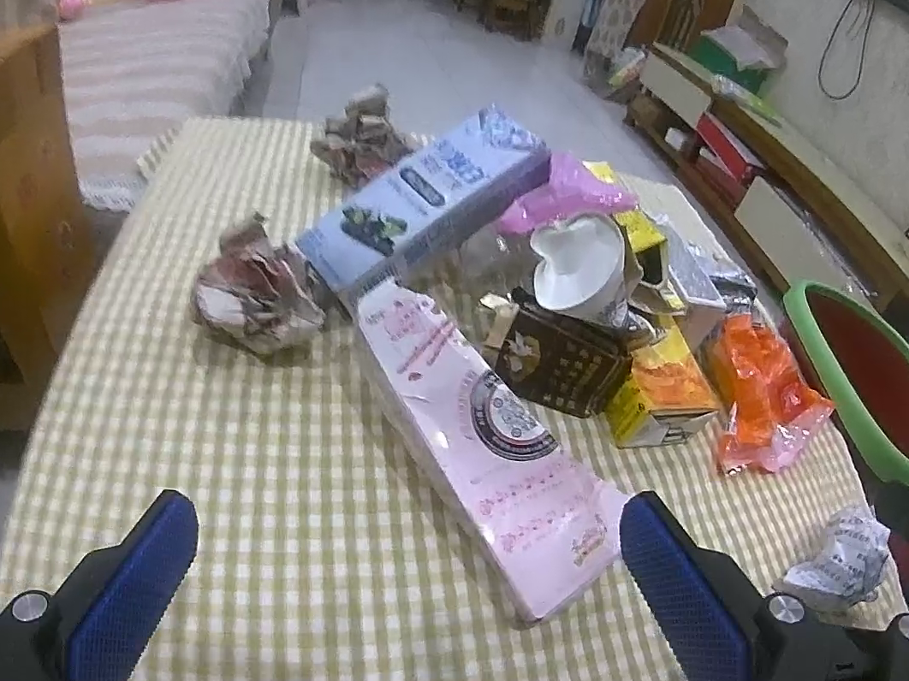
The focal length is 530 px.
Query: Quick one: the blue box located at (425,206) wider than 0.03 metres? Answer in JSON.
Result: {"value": true}
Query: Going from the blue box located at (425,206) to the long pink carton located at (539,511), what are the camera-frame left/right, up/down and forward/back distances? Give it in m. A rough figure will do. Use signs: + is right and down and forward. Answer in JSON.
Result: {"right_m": 0.04, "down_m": 0.14, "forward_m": -0.08}
